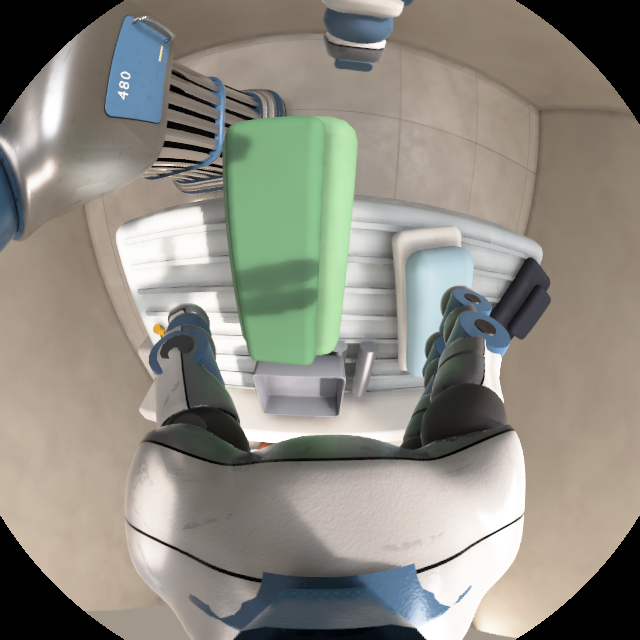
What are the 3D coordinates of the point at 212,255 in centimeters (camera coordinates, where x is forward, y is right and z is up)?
(33.8, -18.0, 10.8)

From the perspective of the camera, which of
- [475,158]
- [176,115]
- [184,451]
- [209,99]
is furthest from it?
[475,158]

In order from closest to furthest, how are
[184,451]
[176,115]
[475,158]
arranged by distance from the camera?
[184,451]
[176,115]
[475,158]

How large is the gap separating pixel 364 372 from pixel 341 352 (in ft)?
0.247

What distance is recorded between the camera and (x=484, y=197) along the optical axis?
35.70 inches

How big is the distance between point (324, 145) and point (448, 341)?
17.7 centimetres

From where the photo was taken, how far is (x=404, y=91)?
625 millimetres

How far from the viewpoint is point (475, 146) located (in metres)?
0.744

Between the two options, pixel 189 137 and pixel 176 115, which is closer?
pixel 176 115

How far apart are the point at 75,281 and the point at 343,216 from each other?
1847 millimetres

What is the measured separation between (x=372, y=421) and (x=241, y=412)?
29.7 centimetres

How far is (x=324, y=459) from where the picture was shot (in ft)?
0.102

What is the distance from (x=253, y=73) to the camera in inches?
22.46

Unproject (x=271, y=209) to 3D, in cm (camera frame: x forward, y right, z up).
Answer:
(17.5, -4.2, 9.5)

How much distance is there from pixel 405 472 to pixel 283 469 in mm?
20

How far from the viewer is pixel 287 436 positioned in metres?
0.431

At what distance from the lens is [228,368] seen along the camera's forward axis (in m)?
0.494

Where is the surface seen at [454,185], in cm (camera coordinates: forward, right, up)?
(89.5, 70.9, 70.9)

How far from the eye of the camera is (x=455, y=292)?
91mm

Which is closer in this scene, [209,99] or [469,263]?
[469,263]

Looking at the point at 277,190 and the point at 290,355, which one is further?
the point at 290,355

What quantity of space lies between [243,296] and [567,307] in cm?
151.9

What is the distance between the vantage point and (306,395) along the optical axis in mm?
477
